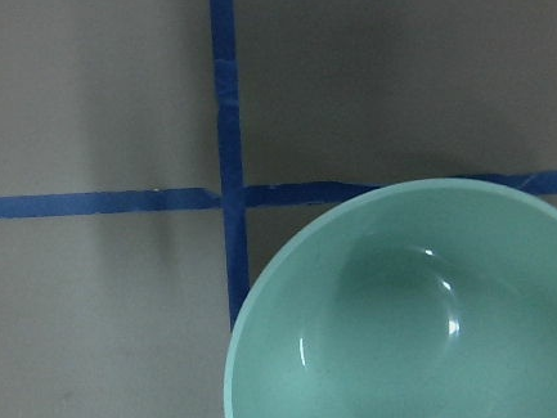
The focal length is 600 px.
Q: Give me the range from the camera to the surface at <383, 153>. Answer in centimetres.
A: 26.8 centimetres or so.
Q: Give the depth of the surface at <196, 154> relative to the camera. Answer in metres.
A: 0.263 metres.
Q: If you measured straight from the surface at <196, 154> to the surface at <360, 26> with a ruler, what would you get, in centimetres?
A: They're about 8.9 centimetres apart.
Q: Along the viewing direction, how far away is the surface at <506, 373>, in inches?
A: Approximately 10.1 inches.
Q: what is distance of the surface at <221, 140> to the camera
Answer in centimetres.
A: Its depth is about 26.3 centimetres.
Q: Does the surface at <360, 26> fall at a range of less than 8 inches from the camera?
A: No
